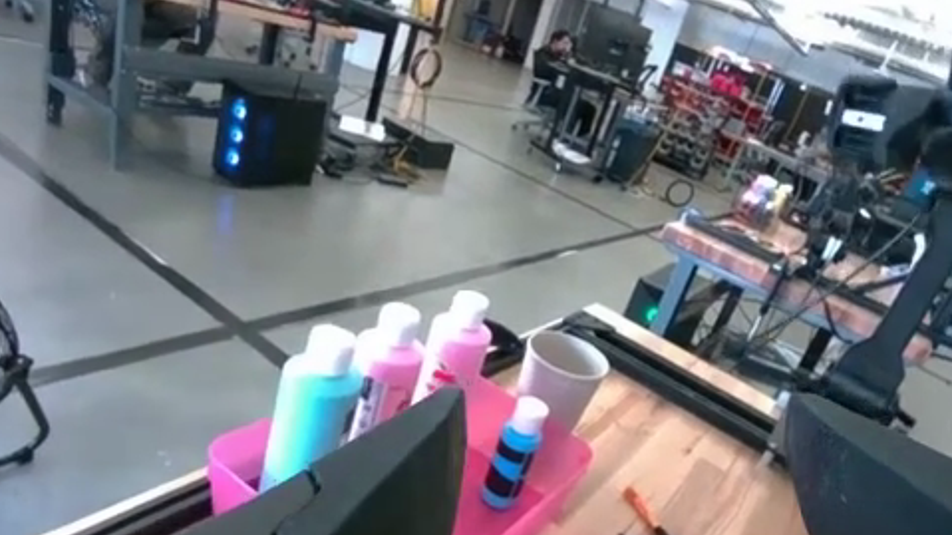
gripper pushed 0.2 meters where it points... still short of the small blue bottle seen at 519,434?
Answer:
Yes
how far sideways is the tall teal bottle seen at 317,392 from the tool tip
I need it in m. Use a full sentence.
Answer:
The left/right displacement of the tall teal bottle seen at 317,392 relative to the tool tip is 0.164 meters left.
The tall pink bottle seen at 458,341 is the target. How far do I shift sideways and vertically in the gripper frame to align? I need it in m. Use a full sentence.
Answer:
To line the gripper up with the tall pink bottle seen at 458,341 in its own frame, it should move 0.098 meters left and 0.136 meters down.
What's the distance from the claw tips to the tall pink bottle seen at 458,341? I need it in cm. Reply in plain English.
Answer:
Straight-line range from the fingertips to the tall pink bottle seen at 458,341: 41.6 centimeters.
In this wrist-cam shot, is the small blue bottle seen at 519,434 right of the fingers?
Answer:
No
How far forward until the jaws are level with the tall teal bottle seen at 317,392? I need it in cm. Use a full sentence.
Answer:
Along the tool axis, the tall teal bottle seen at 317,392 sits beyond the tool tip by 25.8 centimeters.
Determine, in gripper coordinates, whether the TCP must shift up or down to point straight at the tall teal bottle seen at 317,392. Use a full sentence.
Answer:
In gripper coordinates, pointing straight at the tall teal bottle seen at 317,392 requires the gripper to move down.
